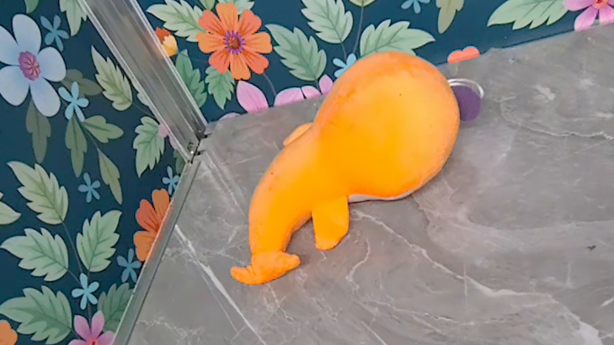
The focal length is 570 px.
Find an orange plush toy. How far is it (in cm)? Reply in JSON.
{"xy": [376, 142], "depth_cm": 43.8}
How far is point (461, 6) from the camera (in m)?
0.57
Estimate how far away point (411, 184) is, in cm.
45.5
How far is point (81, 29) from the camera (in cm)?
62.0
